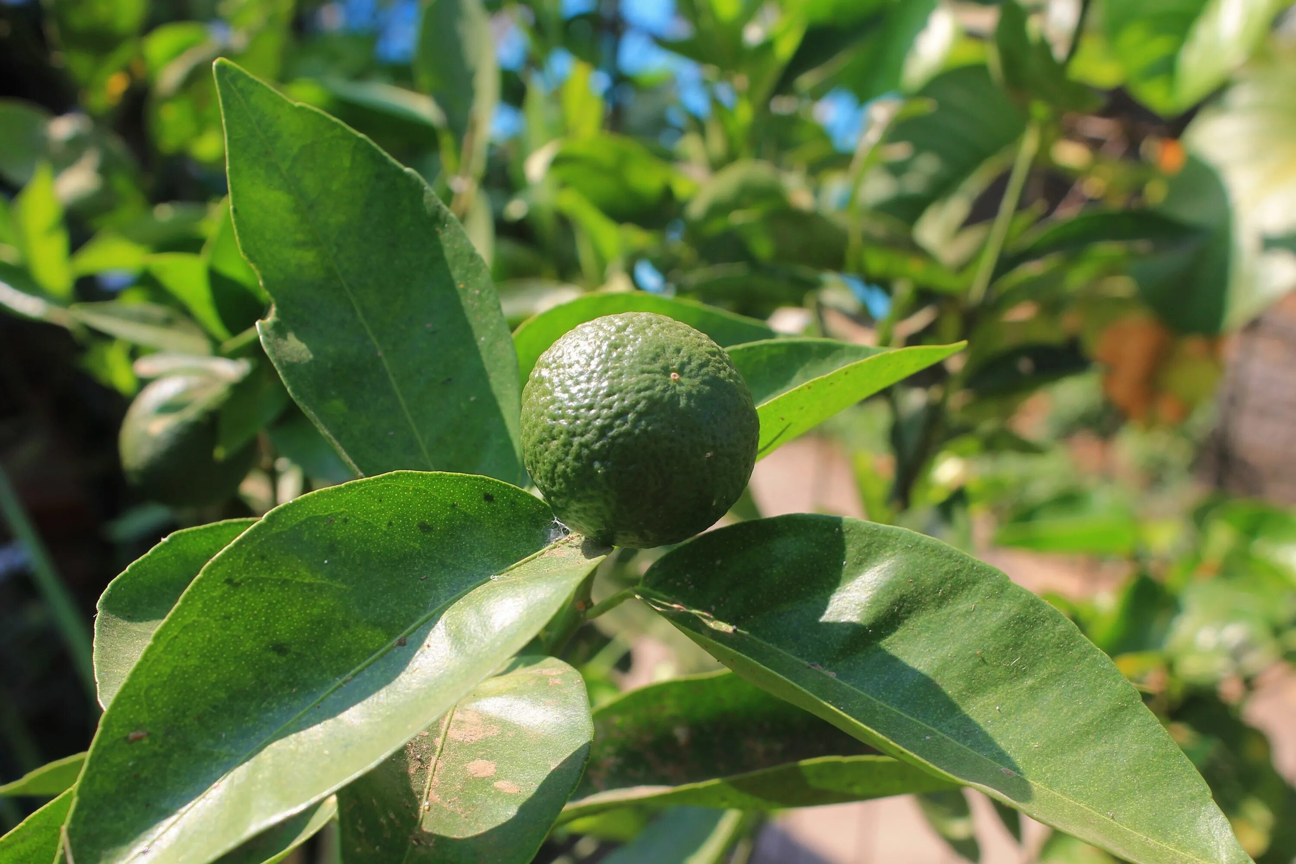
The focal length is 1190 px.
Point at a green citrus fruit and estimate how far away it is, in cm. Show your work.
Position in the image: (636, 429)
Edge pixels: (541, 359), (735, 499)
Apparent size = √((735 − 541)² + (499 − 359)²) = 239 px
Physical size ≈ 3.7 cm
Distance from the camera = focal length × physical size / apparent size = 1190 × 3.7 / 239 = 18.4 cm
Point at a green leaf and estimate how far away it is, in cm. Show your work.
Position in the image: (367, 294)
Edge pixels: (223, 61), (480, 473)
Apparent size = √((480 − 223)² + (473 − 61)²) = 486 px
Physical size ≈ 8.4 cm
Distance from the camera = focal length × physical size / apparent size = 1190 × 8.4 / 486 = 20.6 cm
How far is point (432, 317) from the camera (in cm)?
20.9
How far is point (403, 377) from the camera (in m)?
0.207
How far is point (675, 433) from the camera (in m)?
0.180
